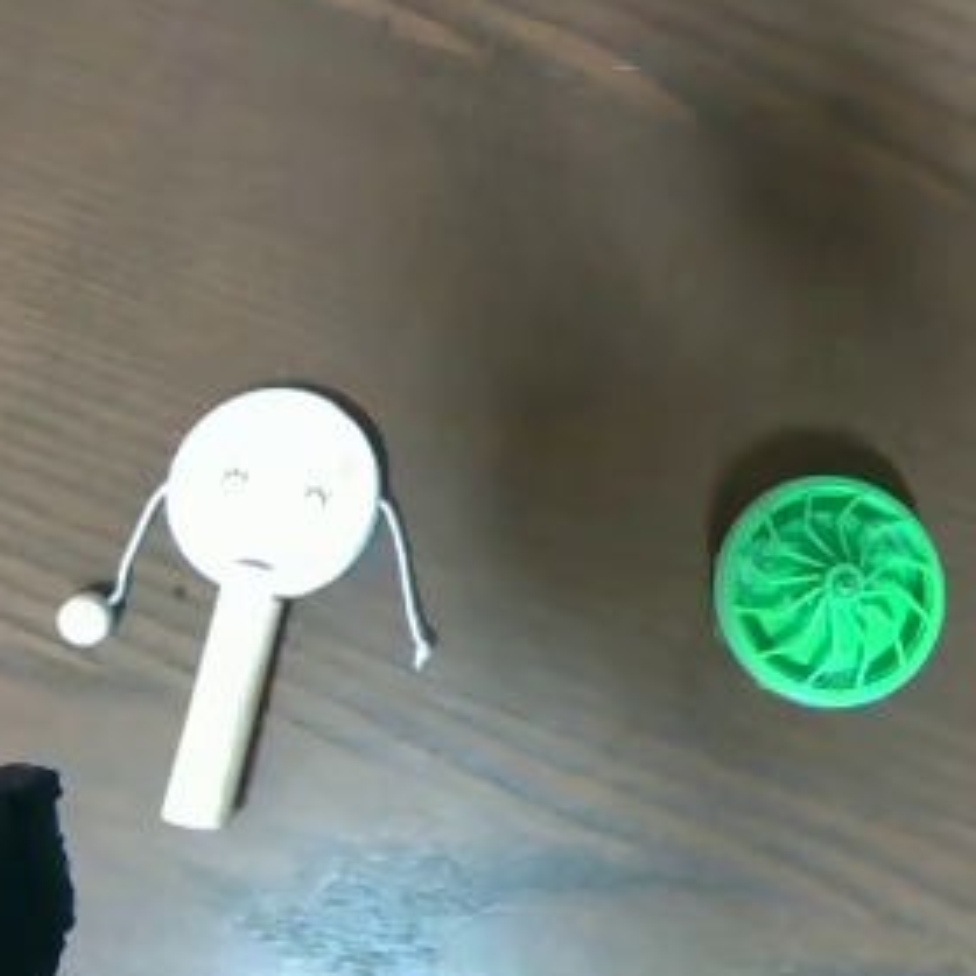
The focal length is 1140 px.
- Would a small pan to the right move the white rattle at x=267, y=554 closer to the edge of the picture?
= yes
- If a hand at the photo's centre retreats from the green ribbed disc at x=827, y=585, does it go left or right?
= left
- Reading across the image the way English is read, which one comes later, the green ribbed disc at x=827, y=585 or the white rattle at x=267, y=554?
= the green ribbed disc
